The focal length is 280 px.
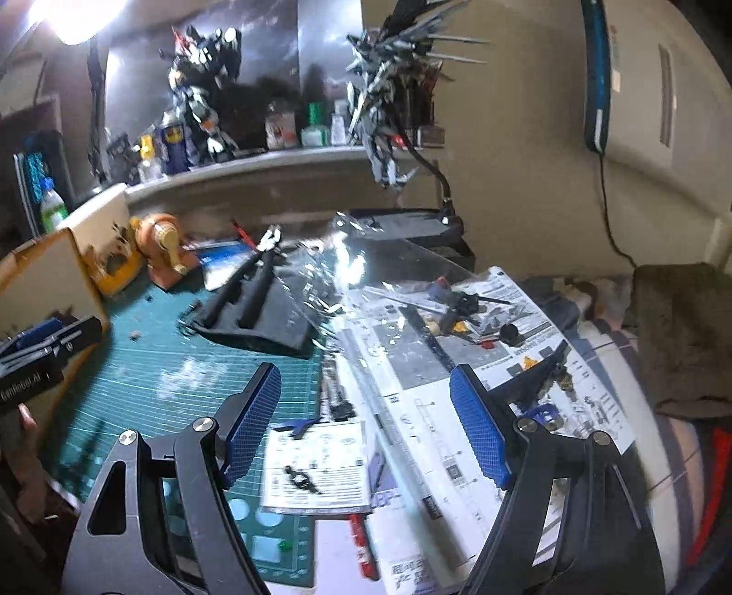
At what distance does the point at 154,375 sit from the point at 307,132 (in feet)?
1.29

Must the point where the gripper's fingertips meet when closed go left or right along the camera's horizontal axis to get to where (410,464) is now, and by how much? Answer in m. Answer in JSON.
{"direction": "right", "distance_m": 0.029}

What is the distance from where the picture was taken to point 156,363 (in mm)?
225

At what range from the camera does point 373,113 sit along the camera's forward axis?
0.29m

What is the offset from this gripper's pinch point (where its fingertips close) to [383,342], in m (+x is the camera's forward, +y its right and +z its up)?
(0.114, 0.016, -0.004)

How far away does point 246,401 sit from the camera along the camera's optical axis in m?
0.08

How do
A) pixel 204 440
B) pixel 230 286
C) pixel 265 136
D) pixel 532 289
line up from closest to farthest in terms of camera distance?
pixel 204 440 < pixel 230 286 < pixel 265 136 < pixel 532 289

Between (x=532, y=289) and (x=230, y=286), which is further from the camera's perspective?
(x=532, y=289)

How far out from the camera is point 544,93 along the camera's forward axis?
392mm

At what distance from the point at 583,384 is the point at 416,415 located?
15.6 cm

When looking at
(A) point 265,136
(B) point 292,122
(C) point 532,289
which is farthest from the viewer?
(C) point 532,289

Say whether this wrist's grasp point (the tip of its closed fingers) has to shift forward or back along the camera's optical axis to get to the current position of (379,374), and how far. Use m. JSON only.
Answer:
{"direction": "forward", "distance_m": 0.086}

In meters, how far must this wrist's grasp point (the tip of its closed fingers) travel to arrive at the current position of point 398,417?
0.08

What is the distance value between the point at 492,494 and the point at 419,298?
19.7 centimetres

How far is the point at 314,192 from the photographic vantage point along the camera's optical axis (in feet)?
1.53

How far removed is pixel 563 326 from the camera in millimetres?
466

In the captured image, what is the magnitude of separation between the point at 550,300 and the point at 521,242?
159mm

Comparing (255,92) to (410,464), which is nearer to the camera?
(410,464)

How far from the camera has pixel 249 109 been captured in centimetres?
41.5

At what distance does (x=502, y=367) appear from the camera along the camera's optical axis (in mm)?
212

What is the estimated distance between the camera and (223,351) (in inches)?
9.55

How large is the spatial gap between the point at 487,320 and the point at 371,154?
24.2 centimetres

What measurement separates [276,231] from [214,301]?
0.508ft

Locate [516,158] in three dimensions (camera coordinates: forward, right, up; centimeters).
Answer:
(49.1, 32.7, 29.3)

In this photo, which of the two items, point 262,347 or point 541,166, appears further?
point 541,166

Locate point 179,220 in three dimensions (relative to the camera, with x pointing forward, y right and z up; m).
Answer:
(0.456, -0.362, 0.146)

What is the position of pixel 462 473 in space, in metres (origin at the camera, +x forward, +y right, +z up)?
(0.144, 0.062, -0.112)
